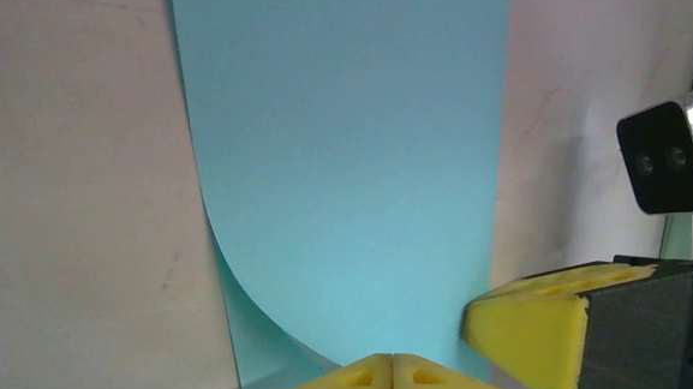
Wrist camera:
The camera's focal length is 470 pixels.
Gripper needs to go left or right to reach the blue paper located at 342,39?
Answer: left
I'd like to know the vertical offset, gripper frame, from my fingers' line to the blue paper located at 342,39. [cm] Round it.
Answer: up 6
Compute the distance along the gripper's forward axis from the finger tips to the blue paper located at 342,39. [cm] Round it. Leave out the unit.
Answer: 4
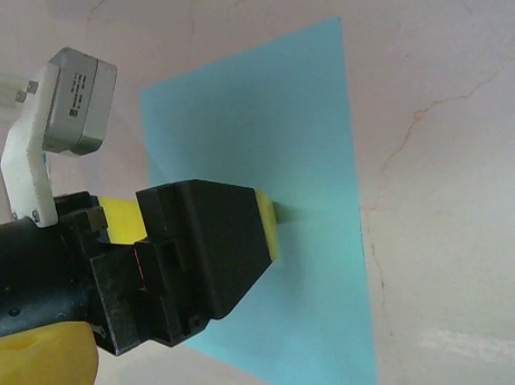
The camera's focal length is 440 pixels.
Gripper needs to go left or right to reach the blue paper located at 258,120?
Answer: left
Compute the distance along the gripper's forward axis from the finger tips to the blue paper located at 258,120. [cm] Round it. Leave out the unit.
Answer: 16
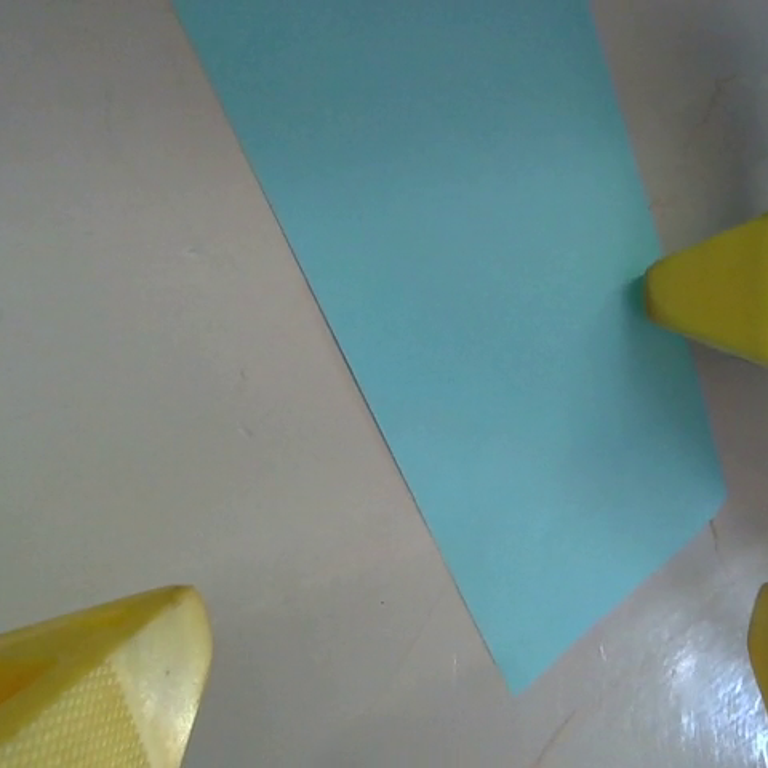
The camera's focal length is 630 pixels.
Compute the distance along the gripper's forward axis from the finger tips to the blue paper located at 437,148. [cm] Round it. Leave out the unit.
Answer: 9
